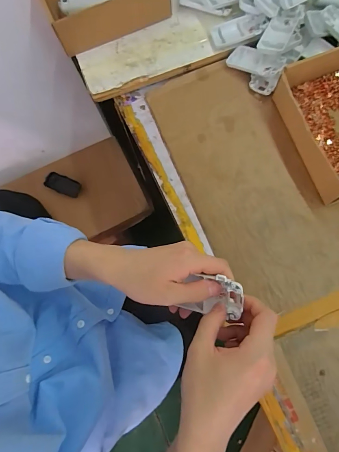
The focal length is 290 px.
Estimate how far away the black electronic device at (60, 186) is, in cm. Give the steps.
Opposite edges: (45, 177), (80, 192)
True span ≈ 11.9 cm
Apparent span = √((80 − 45)² + (192 − 177)²) = 38 px
Distance from the camera = focal length × true span / apparent span = 290 × 11.9 / 38 = 90.8 cm
